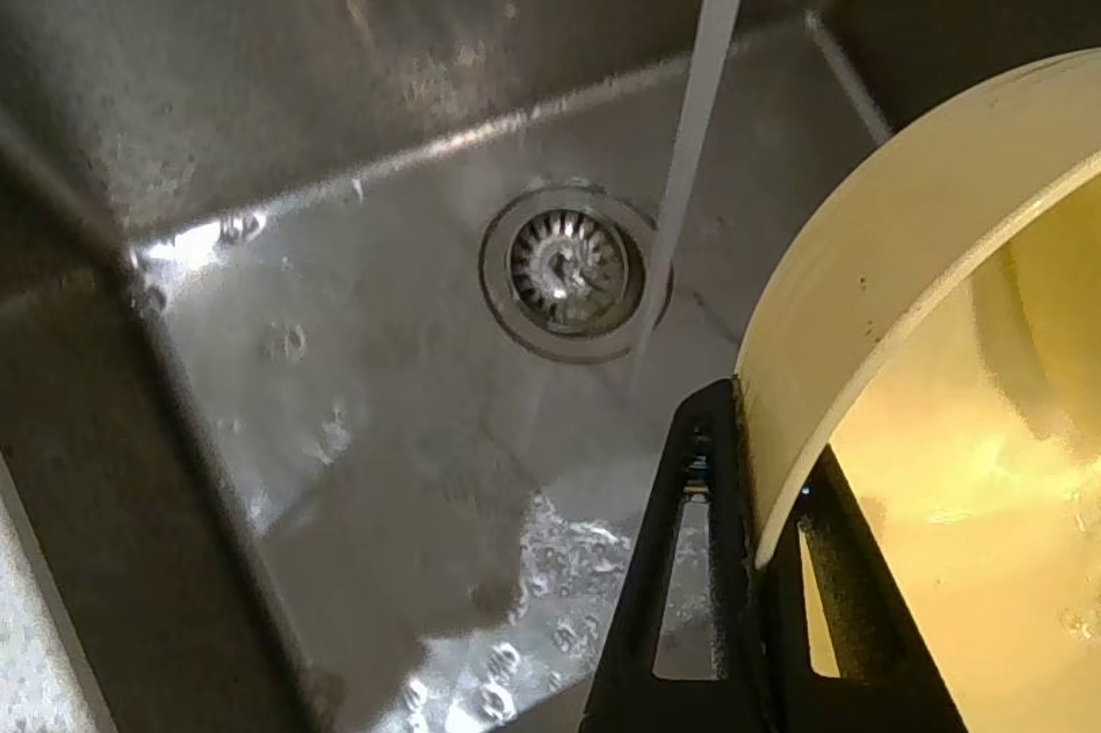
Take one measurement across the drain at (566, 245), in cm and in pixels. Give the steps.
Physical span: about 11.4 cm
Edges: (550, 358), (575, 184)
Span in pixels = sqrt((575 - 550)^2 + (358 - 184)^2) = 176 px
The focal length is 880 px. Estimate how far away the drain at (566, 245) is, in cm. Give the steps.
Depth = focal length * physical span / span in pixels = 880 * 11.4 / 176 = 57.0 cm
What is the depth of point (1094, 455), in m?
0.19
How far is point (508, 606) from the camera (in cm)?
49.1
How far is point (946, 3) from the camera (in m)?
0.50
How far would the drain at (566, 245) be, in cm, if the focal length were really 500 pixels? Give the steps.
Depth = focal length * physical span / span in pixels = 500 * 11.4 / 176 = 32.4 cm
